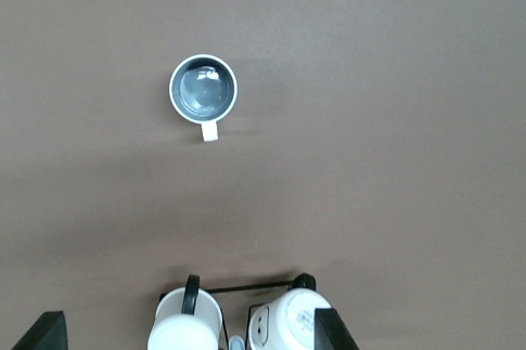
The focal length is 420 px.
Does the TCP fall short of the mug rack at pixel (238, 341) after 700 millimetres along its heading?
No.
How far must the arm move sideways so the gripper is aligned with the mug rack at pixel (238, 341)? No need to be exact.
4 centimetres to the right.
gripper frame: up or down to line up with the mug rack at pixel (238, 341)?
Down.
